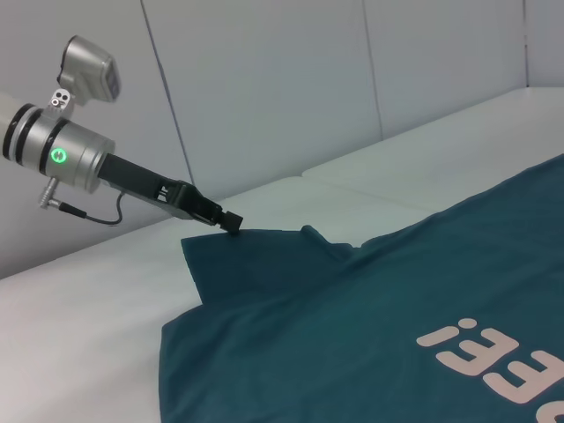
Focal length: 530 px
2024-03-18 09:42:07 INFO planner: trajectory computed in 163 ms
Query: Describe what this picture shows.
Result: A robot arm reaches over a white surface where a dark teal piece of cloth with pale lettering is spread out, with pale panels behind.
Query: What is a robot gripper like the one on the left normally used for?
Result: It is used for gripping and moving objects.
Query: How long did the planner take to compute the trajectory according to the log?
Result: It took 163 ms.
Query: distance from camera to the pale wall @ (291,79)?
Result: about 0.929 meters
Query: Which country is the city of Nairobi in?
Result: Nairobi is in Kenya.
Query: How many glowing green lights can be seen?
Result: Just one.
